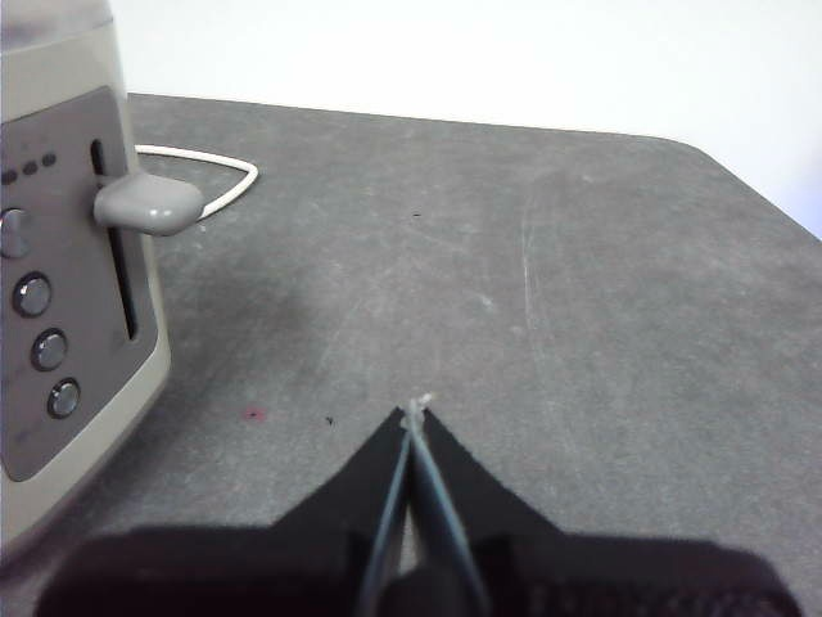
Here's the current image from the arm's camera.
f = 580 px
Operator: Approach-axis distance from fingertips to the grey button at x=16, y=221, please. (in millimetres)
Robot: That'd be 47 millimetres.
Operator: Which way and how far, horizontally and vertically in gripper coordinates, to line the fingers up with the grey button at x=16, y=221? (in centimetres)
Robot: You'd move 11.5 centimetres to the left and 3.5 centimetres up.
